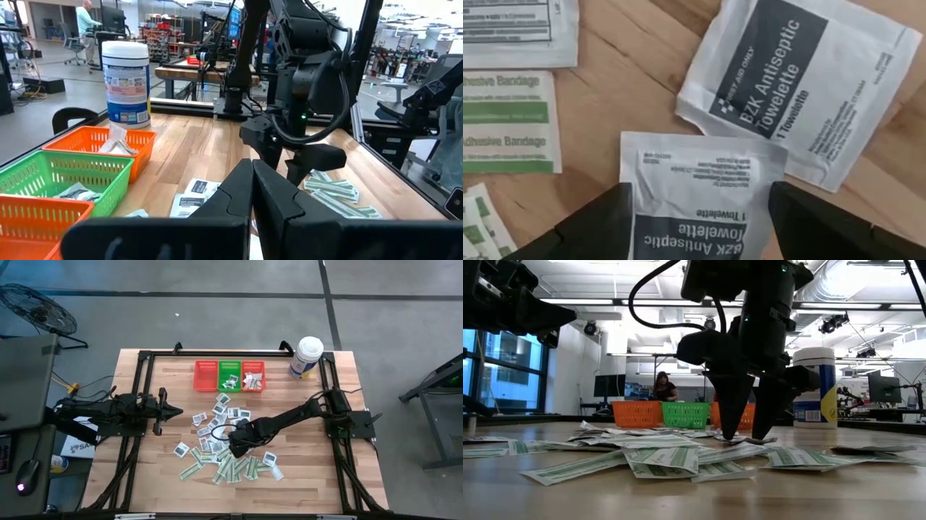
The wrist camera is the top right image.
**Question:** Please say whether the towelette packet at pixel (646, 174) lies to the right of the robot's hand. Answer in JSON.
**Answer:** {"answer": false}

